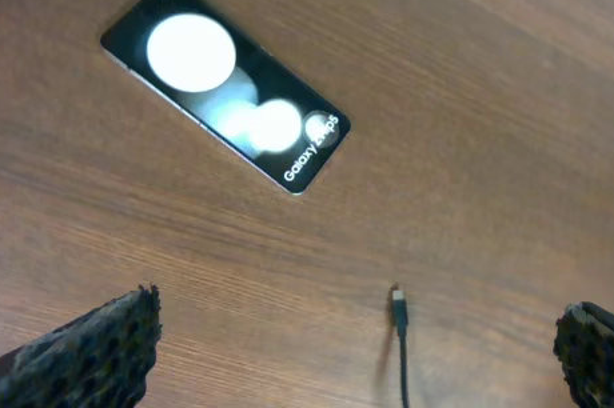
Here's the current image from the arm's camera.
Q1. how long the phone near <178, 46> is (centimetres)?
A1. 17.0 centimetres, roughly.

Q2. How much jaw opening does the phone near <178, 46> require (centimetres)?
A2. Something like 7.2 centimetres.

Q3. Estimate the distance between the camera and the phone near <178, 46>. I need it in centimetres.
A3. It's roughly 29.7 centimetres from the lens.

